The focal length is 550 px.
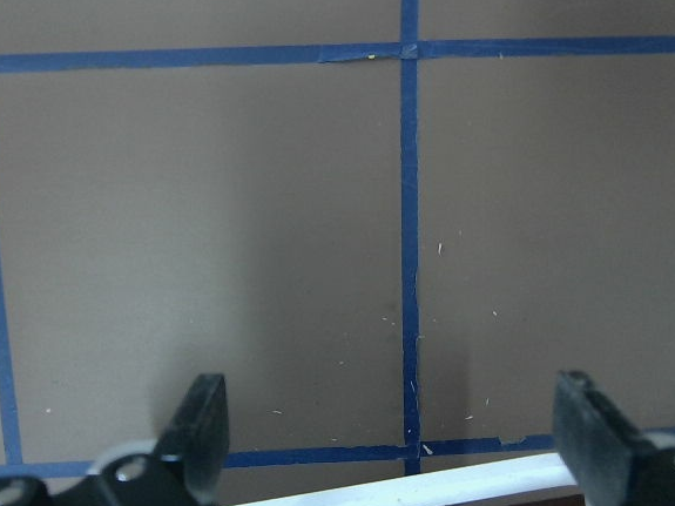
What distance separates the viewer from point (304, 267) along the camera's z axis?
1.058ft

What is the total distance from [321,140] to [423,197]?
68 millimetres

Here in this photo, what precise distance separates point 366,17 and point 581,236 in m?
0.18

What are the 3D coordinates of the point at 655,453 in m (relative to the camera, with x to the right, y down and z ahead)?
(0.060, 0.038, 0.102)

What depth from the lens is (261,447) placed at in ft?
1.10

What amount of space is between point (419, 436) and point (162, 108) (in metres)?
0.25

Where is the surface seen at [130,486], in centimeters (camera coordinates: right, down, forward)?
(-3.6, 4.0, 9.6)

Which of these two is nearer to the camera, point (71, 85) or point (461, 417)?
point (71, 85)

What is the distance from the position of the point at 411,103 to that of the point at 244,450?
22.9cm

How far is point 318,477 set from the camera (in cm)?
33.9

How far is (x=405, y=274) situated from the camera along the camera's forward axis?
32.4cm

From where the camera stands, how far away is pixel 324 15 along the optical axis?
0.999 feet

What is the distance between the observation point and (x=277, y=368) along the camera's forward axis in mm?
330

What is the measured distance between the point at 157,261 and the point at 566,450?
250 mm

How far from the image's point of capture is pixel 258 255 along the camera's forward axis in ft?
1.05

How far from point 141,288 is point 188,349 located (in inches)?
1.77

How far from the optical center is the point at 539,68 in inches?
12.18

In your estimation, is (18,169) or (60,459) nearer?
(18,169)

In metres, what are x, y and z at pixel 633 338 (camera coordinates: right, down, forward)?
(0.181, 0.052, 0.331)

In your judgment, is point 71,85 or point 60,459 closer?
point 71,85

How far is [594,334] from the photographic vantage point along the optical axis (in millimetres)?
330
